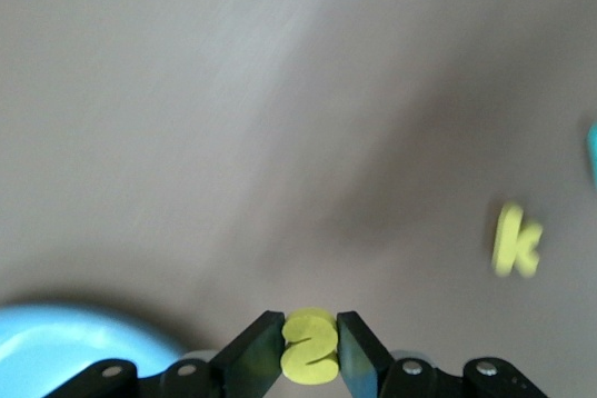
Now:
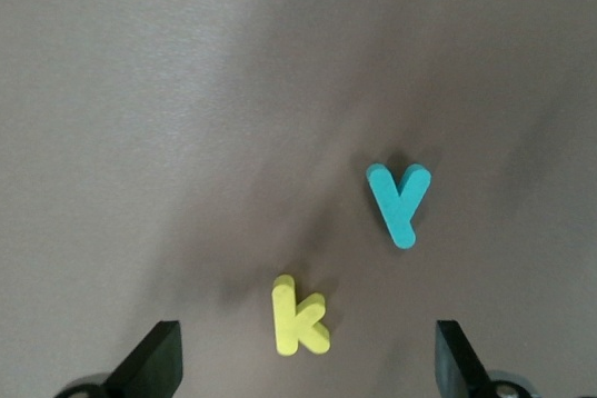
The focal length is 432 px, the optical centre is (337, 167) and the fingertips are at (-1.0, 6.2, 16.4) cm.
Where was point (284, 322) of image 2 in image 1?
[505, 245]
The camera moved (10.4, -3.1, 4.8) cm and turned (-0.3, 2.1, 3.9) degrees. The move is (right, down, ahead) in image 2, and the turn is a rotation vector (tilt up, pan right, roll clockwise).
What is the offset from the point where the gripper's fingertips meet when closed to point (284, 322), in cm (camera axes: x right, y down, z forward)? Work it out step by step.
In image 1: (505, 245)
Lens distortion: small
Corrected for the turn = (505, 245) rotated by (0.3, -2.1, -3.9) degrees = (492, 231)
Parallax in x = 492 - 284 = 208 px
Pixels from centre = 492 - 337 = 155 px
Depth = (focal length * move right - pixels from centre * move ahead) / parallax = (432 * 10.4 - 155 * 4.8) / 208 = (4492.8 - 744) / 208 = 3748.8 / 208 = 18.0 cm
Right of the camera = (x - centre x) * depth / focal length = (284 - 337) * 18.0 / 432 = -2.2 cm
Down from the camera = (y - centre y) * depth / focal length = (322 - 167) * 18.0 / 432 = 6.5 cm
From the fingertips = (right, down, depth) - fingertips = (-2.2, 6.5, 18.0) - (-1.0, 6.2, 16.4) = (-1.2, 0.3, 1.6) cm
Between the fingers? no
